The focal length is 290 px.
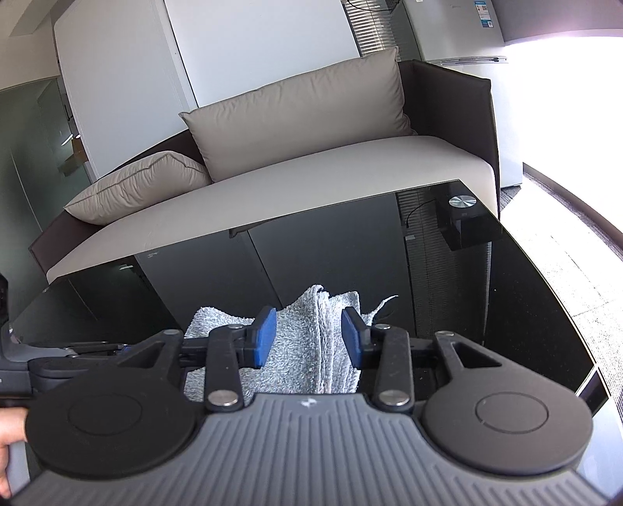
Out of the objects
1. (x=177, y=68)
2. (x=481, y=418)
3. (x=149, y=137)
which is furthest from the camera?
(x=149, y=137)

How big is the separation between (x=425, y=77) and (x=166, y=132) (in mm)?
1414

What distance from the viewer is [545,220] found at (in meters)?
0.93

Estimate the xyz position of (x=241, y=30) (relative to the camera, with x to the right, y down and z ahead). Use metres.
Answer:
(-0.355, -1.116, 1.146)

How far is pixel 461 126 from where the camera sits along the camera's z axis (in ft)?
2.27

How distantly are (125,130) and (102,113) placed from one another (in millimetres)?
269

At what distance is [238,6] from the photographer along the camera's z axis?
1.07 metres

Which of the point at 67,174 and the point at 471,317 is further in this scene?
the point at 67,174

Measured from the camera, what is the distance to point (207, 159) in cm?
122.4

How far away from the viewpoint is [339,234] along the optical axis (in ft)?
1.23

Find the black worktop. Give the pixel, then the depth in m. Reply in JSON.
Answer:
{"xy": [506, 311], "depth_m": 0.185}

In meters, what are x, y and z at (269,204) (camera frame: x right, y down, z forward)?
(-0.102, -0.107, 0.714)

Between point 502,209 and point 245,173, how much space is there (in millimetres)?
1148

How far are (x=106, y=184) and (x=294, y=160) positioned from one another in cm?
105.7

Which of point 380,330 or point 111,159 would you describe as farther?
point 111,159

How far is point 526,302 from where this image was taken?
0.18m

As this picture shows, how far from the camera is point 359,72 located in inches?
37.44

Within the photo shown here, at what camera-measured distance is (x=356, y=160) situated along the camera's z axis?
32.64 inches
